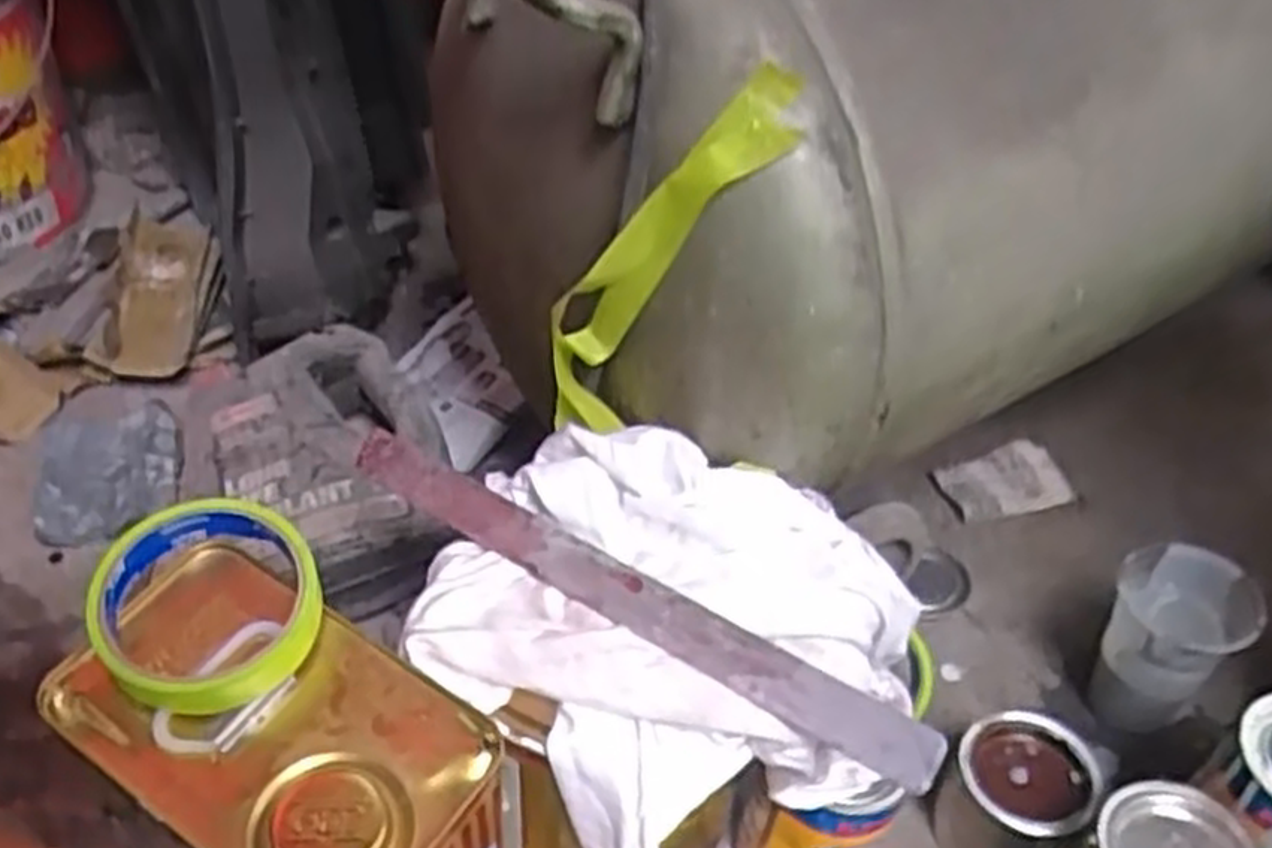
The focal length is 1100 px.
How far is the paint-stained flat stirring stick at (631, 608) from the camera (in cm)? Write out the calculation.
Edges: (356, 452), (939, 772)
Physical span ≈ 29.8 cm
Span in the image = √((939 − 356)² + (772 − 452)²) = 665 px
Distance = focal length × physical span / span in the image = 1100 × 29.8 / 665 = 49.3 cm
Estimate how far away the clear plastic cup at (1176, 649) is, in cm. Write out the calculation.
Edges: (1167, 542), (1167, 726)
Physical span ≈ 11.2 cm
Span in the image = 726 − 542 = 184 px
Distance = focal length × physical span / span in the image = 1100 × 11.2 / 184 = 67.0 cm
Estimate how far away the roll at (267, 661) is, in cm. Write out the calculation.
Edges: (85, 608), (326, 608)
Physical span ≈ 9.8 cm
Span in the image = 326 − 85 = 241 px
Distance = focal length × physical span / span in the image = 1100 × 9.8 / 241 = 44.7 cm
